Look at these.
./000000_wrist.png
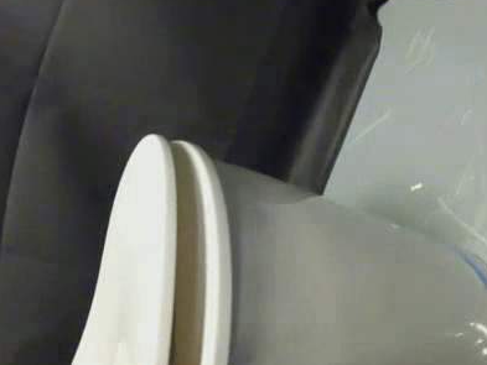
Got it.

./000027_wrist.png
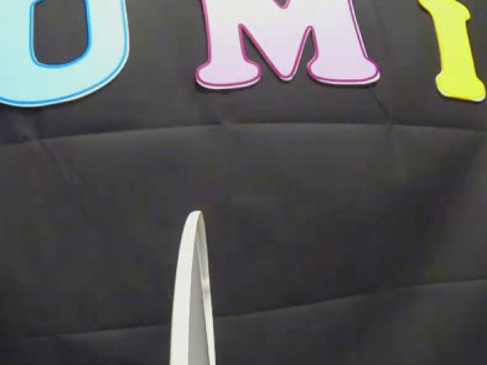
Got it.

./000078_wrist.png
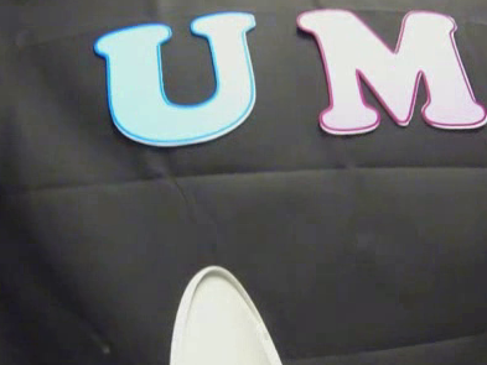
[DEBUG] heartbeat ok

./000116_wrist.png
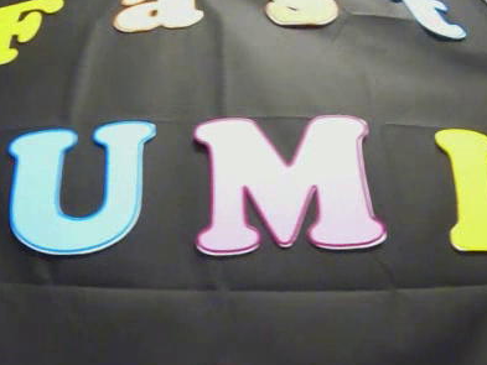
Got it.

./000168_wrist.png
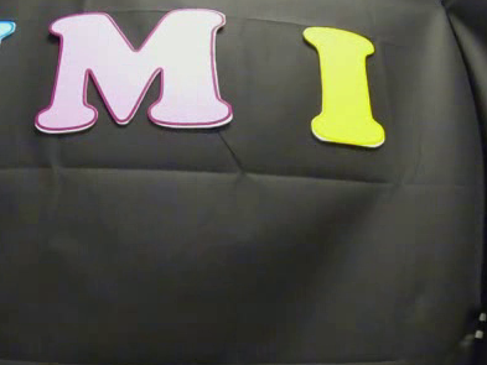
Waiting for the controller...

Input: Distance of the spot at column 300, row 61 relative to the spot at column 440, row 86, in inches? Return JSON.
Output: {"estimate_in": 13.6}
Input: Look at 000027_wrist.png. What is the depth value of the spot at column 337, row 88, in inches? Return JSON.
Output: {"estimate_in": 30.2}
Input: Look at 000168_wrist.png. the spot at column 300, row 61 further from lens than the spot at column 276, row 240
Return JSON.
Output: {"estimate": true}
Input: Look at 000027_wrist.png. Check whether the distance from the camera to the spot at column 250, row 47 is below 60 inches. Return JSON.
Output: {"estimate": true}
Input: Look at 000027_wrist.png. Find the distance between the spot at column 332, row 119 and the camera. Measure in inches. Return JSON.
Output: {"estimate_in": 30.1}
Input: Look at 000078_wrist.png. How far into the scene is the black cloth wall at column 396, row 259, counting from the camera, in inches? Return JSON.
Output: {"estimate_in": 27.7}
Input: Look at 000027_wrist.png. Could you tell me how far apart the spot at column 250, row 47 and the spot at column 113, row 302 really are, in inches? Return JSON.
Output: {"estimate_in": 23.5}
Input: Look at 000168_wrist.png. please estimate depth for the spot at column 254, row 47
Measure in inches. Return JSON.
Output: {"estimate_in": 31.4}
